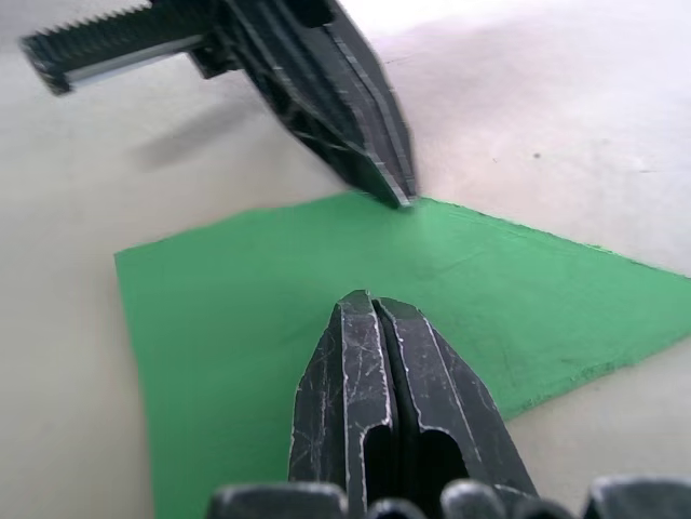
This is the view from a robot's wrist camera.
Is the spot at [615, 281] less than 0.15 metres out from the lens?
Yes
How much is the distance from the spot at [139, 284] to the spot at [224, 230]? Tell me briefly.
Somewhere around 0.027 metres.
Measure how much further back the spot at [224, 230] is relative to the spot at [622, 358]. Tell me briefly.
0.029 metres, approximately.
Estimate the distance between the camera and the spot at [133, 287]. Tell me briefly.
Roughly 0.116 metres.
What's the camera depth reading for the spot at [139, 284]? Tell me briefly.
0.115 metres, roughly.
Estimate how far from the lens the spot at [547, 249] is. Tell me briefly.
0.114 metres.
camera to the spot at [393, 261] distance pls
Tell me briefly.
Maybe 0.115 metres.
